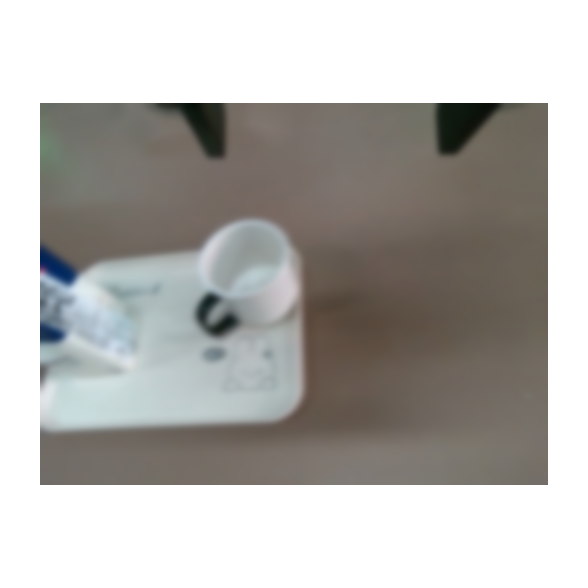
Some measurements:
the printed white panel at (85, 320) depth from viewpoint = 0.368 metres.
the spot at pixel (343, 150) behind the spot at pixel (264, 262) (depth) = 0.080 metres.
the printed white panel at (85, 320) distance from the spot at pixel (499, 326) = 0.429 metres.
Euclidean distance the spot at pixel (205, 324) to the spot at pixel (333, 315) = 0.148 metres.
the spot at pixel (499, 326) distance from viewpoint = 0.376 metres.
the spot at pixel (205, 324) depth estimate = 0.415 metres.
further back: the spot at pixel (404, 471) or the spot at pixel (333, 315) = The spot at pixel (333, 315).
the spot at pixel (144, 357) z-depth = 0.430 metres.
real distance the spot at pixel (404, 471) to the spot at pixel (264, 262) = 0.278 metres.
